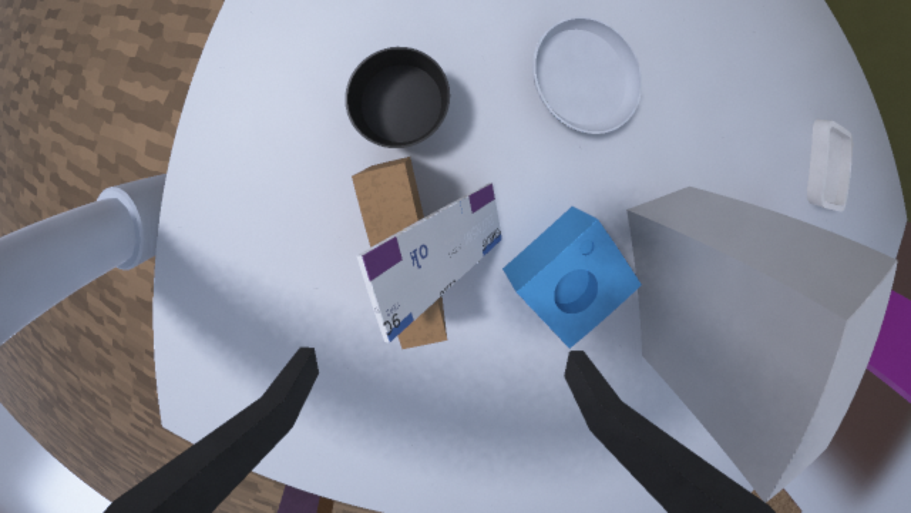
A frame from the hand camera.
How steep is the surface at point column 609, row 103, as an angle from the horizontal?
0°
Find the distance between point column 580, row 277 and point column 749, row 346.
6 inches
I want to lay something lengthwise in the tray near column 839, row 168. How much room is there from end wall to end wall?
4 inches
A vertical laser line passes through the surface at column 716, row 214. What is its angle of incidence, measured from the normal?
90°
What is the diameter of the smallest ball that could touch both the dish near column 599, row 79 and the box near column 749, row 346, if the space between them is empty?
3 inches
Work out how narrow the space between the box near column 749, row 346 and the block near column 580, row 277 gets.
1 inch
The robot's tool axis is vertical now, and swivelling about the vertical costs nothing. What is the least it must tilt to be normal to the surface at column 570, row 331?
0°
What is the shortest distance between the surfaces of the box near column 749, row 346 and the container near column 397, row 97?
7 inches
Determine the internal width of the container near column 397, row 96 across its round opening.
3 inches
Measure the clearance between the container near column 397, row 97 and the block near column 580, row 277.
5 inches
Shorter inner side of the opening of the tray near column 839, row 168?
4 inches
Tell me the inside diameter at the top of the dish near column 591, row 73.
4 inches
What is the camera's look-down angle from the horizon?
70°
